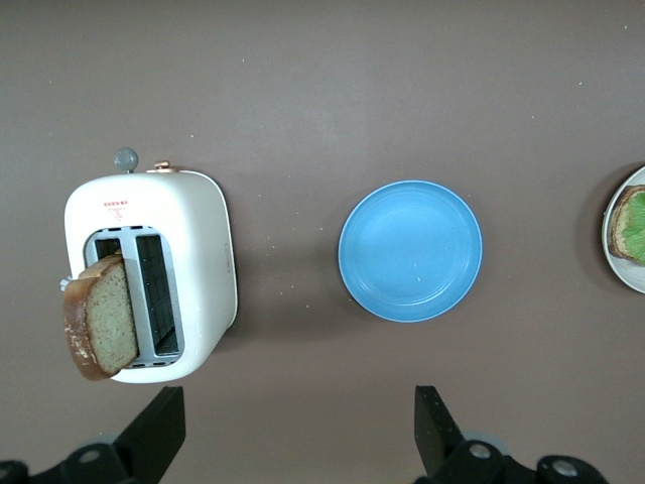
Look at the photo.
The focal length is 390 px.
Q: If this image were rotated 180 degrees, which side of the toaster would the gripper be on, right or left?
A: Left
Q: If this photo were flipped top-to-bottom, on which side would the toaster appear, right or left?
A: Left
